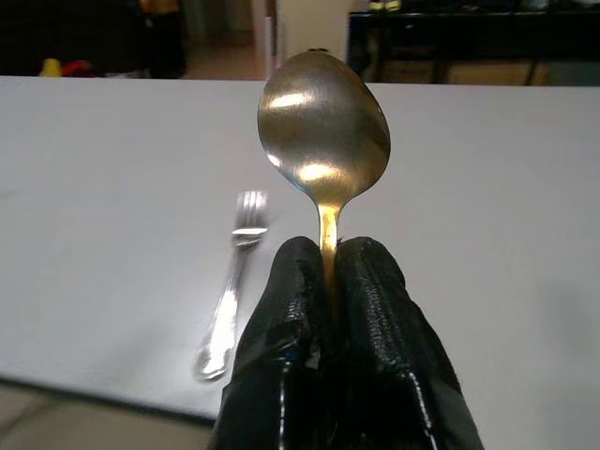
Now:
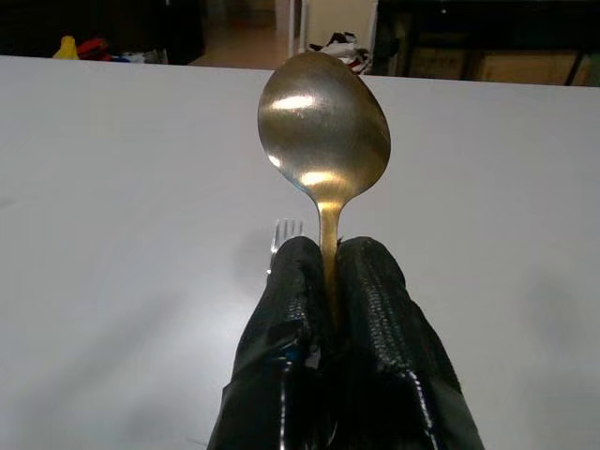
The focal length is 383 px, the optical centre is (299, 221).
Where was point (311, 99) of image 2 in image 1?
moved
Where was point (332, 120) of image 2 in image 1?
moved
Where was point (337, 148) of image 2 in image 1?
moved
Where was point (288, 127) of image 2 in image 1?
moved
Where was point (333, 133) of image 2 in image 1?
moved
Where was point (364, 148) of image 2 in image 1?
moved
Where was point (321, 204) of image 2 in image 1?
moved
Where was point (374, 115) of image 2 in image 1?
on the gripper
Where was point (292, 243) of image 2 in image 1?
on the gripper
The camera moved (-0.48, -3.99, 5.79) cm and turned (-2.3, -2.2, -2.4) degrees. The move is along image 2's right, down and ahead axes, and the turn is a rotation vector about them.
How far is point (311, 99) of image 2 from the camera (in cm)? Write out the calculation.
In image 1: it moved, so can't triangulate
Depth ≈ 12.0 cm
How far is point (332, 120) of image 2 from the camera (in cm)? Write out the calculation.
In image 1: it moved, so can't triangulate
Depth ≈ 11.9 cm
